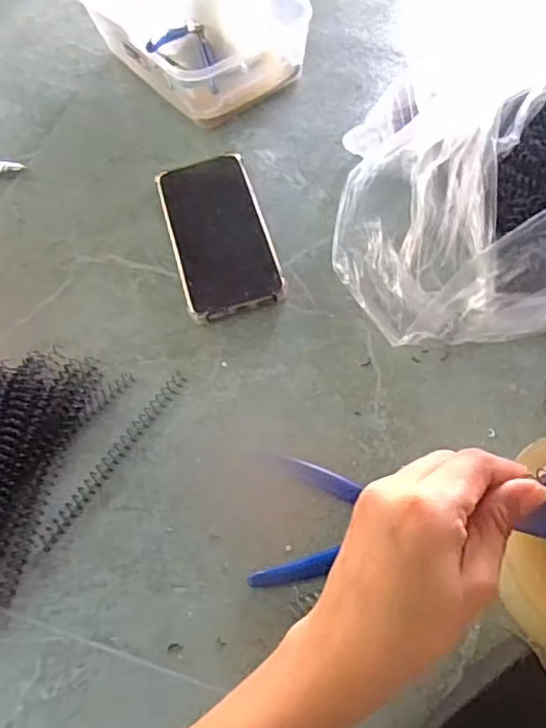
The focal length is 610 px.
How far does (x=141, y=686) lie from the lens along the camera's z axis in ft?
1.21

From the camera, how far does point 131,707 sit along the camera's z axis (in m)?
0.37

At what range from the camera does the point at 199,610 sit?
1.270 ft

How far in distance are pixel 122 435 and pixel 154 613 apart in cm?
12.6

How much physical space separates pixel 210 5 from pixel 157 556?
0.56 meters

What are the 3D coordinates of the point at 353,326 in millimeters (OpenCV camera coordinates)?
(63, -30, 476)

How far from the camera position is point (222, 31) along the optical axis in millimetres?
622

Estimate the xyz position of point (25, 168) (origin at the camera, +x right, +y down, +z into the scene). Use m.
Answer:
(-0.247, -0.196, 0.621)

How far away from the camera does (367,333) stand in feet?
1.54

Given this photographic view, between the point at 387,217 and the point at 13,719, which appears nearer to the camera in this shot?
the point at 13,719

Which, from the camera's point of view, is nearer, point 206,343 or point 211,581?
point 211,581

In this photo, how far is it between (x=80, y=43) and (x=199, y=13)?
0.546 ft

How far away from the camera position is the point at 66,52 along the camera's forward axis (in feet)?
2.38

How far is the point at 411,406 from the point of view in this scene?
43.5cm

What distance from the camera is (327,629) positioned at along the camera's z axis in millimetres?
242

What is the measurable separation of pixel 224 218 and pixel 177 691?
0.36m

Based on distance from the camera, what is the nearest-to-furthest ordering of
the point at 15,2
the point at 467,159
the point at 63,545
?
the point at 63,545 → the point at 467,159 → the point at 15,2

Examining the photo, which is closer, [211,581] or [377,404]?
[211,581]

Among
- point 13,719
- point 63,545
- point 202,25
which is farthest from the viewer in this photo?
point 202,25

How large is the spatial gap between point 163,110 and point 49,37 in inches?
8.70

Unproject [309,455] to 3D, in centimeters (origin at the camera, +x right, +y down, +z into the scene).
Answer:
(2.6, 6.3, 42.5)

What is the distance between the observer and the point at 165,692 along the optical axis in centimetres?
36.6

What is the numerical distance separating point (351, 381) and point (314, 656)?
0.24m
